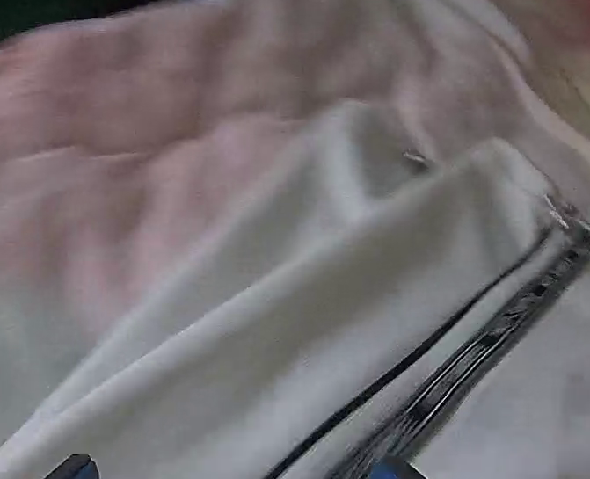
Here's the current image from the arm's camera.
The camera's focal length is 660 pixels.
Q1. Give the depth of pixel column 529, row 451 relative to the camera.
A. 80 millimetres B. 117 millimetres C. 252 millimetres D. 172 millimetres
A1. C

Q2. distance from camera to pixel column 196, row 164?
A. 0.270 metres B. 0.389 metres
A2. B

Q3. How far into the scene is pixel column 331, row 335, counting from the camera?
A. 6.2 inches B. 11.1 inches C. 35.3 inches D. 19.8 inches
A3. B

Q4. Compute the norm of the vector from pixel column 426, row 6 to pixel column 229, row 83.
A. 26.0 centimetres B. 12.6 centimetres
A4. A

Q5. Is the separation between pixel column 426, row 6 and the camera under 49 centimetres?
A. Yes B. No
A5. B

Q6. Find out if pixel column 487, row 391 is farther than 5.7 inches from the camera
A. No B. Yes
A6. B

